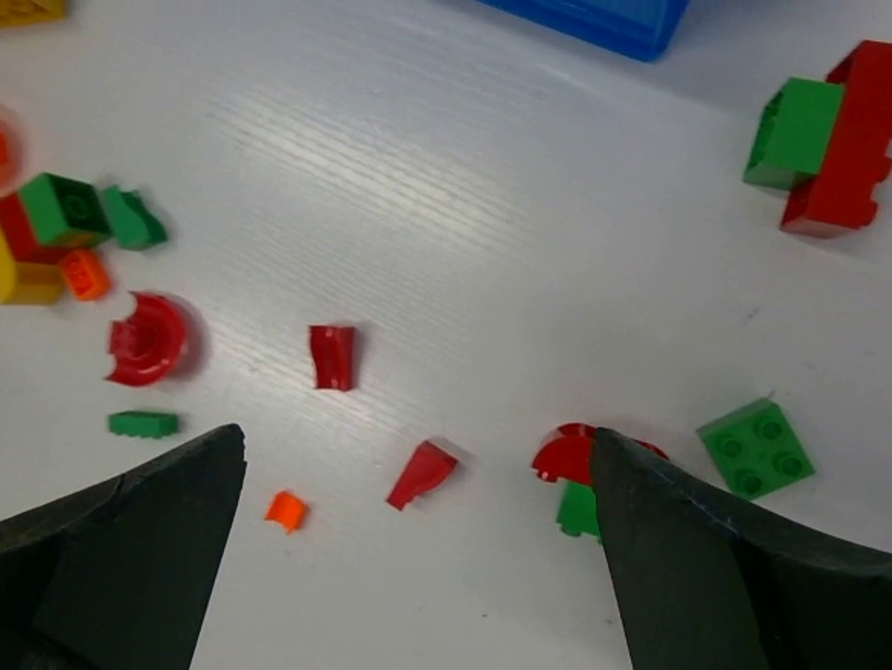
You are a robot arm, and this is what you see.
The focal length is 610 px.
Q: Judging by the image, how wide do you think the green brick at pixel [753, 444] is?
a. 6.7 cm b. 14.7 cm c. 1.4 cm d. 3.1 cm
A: d. 3.1 cm
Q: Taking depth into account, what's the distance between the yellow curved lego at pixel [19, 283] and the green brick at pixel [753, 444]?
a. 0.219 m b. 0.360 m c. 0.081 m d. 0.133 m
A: b. 0.360 m
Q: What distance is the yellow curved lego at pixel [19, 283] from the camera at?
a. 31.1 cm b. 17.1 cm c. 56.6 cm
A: a. 31.1 cm
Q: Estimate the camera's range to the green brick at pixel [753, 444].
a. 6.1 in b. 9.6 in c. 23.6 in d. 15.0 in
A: b. 9.6 in
